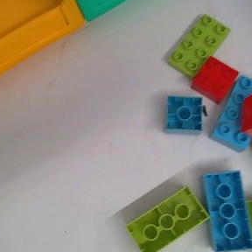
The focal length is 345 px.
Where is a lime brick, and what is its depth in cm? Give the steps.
Pixel: (169, 221)
Edge pixels: (136, 242), (198, 201)
Apparent size = sqrt((198 - 136)**2 + (242 - 201)**2) = 74 px
True size ~ 6.3 cm
Depth = focal length * true size / apparent size = 345 * 6.3 / 74 = 29.4 cm
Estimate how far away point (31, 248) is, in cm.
31.2
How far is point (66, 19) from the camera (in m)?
0.327
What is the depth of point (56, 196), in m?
0.322
